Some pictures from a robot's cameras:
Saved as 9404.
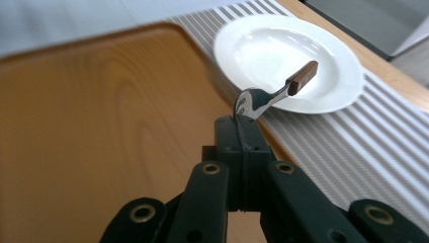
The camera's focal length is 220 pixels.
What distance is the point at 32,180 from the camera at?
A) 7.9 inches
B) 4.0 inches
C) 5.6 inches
A)
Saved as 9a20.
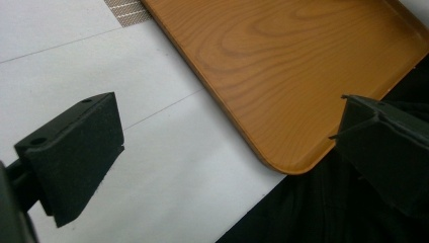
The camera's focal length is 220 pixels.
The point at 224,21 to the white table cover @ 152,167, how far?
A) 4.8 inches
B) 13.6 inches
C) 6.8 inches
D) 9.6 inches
C)
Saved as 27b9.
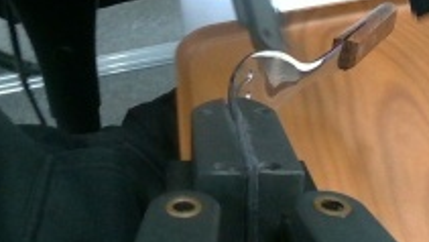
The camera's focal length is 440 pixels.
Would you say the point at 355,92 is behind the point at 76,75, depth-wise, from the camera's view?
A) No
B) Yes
A)
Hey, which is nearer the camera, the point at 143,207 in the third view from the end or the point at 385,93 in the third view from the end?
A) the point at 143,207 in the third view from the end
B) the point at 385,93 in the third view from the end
A)
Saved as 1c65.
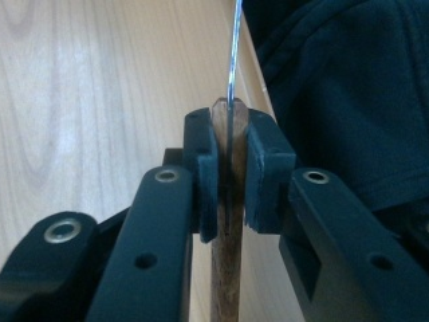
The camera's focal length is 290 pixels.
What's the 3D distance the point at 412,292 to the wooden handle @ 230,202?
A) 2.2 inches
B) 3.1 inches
A)
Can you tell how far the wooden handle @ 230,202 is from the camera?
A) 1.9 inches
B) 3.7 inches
B)
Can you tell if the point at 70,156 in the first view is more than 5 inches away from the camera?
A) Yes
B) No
A)
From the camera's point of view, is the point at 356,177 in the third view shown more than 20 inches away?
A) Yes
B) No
B)
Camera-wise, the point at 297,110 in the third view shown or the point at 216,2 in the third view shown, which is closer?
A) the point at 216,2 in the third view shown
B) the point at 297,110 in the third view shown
B)
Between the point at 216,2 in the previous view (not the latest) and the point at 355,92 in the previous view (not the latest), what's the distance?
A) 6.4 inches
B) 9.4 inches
A)
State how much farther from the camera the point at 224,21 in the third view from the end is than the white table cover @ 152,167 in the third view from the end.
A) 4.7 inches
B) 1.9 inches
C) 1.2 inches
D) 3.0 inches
D)
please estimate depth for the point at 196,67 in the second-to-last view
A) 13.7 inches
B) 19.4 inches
A)
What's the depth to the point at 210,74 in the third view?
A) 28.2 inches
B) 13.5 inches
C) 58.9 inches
B)
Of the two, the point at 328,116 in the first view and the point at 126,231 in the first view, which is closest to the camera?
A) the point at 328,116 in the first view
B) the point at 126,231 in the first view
B)
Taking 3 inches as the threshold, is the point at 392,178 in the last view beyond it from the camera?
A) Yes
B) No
A)
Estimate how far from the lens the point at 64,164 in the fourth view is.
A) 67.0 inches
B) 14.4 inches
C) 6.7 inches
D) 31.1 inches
C)
